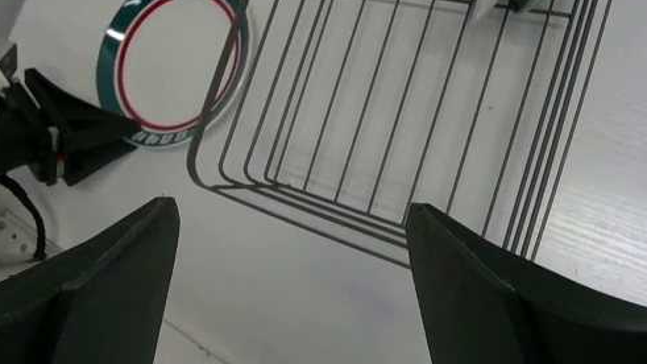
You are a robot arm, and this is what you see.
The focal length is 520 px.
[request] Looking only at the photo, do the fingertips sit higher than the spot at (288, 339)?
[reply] yes
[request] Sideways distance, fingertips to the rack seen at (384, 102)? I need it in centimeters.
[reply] right 8.0 centimeters
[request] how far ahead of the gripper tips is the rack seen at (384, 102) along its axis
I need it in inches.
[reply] about 9.4 inches
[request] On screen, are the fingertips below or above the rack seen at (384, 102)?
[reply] below
